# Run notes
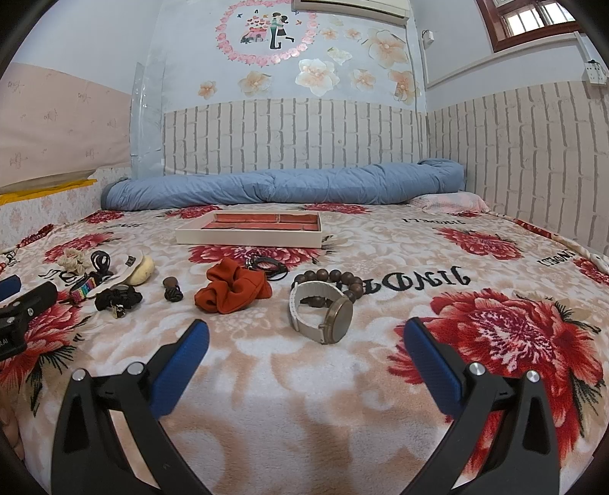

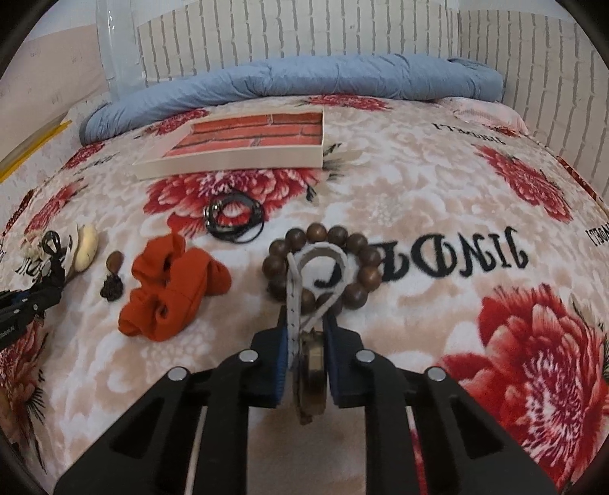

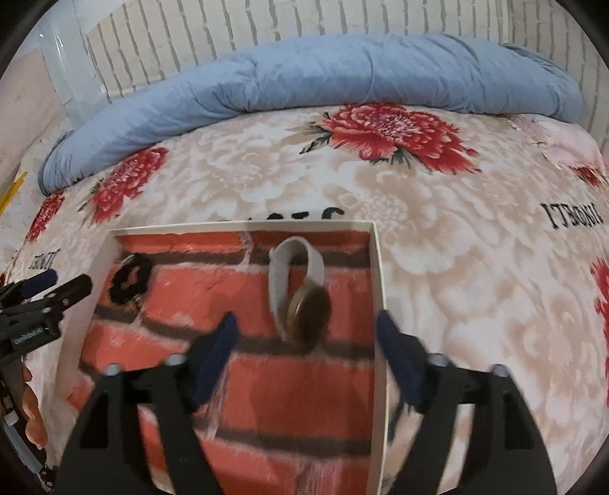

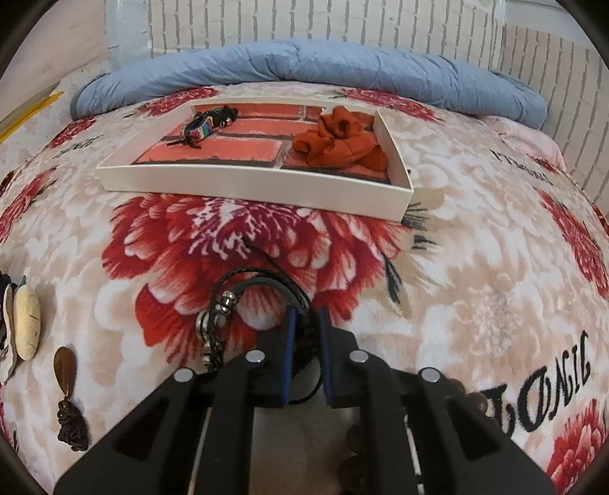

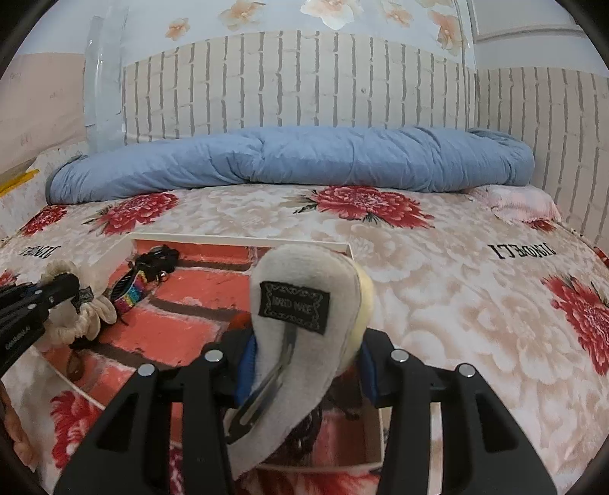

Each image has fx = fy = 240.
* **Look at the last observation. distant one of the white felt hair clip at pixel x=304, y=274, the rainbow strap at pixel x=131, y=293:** The rainbow strap
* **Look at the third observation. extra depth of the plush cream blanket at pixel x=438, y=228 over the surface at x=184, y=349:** 0.032 meters
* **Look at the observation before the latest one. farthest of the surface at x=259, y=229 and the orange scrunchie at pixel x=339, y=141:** The orange scrunchie at pixel x=339, y=141
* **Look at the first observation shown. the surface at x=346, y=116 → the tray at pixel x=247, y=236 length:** 1.253 meters
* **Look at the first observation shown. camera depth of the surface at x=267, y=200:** 1.040 meters
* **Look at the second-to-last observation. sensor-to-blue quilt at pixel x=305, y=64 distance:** 0.535 meters
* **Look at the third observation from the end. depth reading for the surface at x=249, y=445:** 0.123 meters
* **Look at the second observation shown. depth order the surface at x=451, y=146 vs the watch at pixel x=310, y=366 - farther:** The surface at x=451, y=146
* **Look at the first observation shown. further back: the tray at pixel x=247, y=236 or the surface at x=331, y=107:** The surface at x=331, y=107
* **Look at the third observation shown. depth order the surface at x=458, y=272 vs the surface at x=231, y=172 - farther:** The surface at x=231, y=172
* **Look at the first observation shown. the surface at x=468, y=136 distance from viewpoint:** 0.966 meters
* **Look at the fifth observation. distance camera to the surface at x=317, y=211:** 0.454 meters
